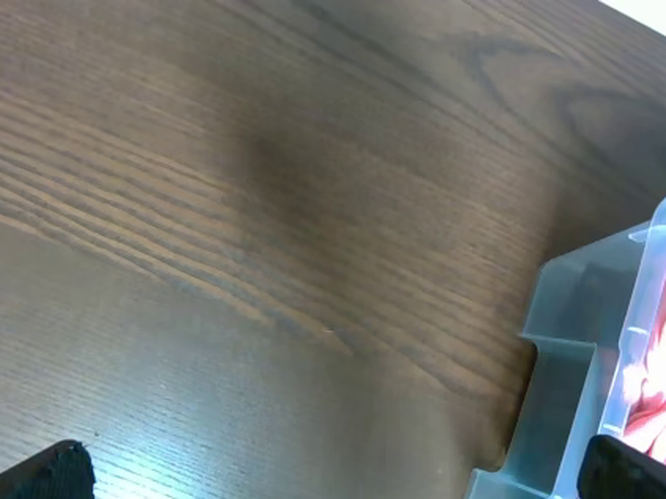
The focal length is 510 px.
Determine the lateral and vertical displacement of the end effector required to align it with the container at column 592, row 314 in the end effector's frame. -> right 6.6 inches; down 3.3 inches
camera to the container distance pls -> 12.4 inches
